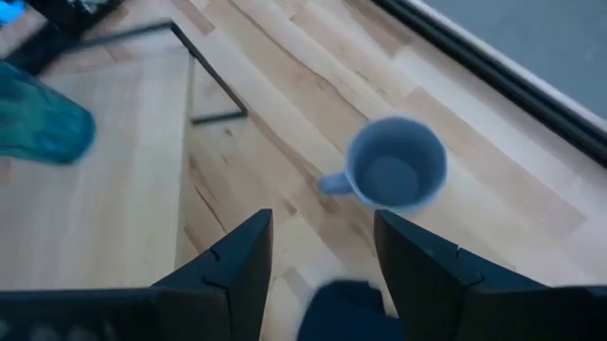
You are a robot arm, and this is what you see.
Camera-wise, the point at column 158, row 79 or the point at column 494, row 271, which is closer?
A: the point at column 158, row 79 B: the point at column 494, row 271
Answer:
B: the point at column 494, row 271
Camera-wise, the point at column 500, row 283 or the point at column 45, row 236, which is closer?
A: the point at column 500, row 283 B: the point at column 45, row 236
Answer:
A: the point at column 500, row 283
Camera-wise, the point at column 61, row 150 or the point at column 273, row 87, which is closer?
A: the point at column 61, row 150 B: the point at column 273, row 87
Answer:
A: the point at column 61, row 150
